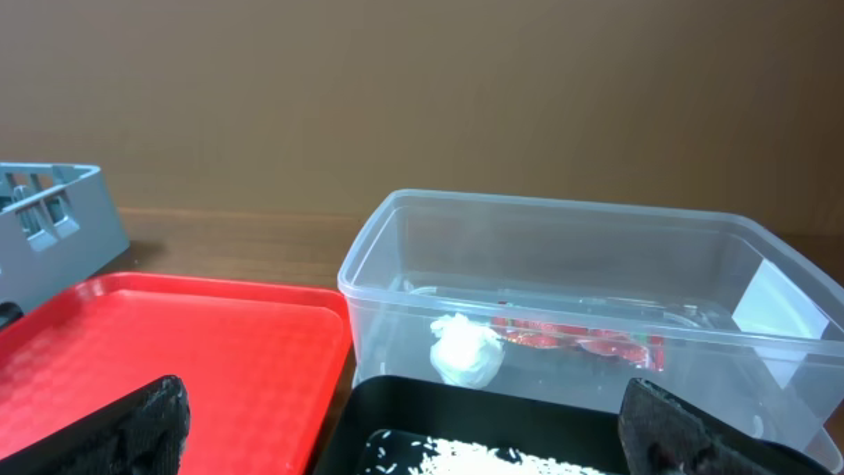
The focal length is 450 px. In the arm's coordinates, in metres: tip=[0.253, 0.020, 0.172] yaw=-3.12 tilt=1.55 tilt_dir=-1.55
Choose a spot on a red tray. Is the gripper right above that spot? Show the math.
Red tray: at (249, 339)
Spot straight below the gripper: below the image
Gap right in the image ≈ -0.134 m
Gap up in the image ≈ 0.241 m
Image right, in the arm's axes = (cos(yaw), sin(yaw)) = (cos(-3.12), sin(-3.12)) = (-1.000, -0.022)
Image up, in the arm's axes = (-sin(yaw), cos(yaw)) = (0.022, -1.000)
Move = gap right × image right + gap up × image up = -0.134 × (-1.000, -0.022) + 0.241 × (0.022, -1.000) = (0.139, -0.238) m
Goal = tip + move = (0.253, 0.020) + (0.139, -0.238) = (0.392, -0.218) m
Distance to move = √(0.139² + (-0.238)²) = 0.276 m
Lined up (within 0.02 m)? 0.276 ≥ 0.02, so no
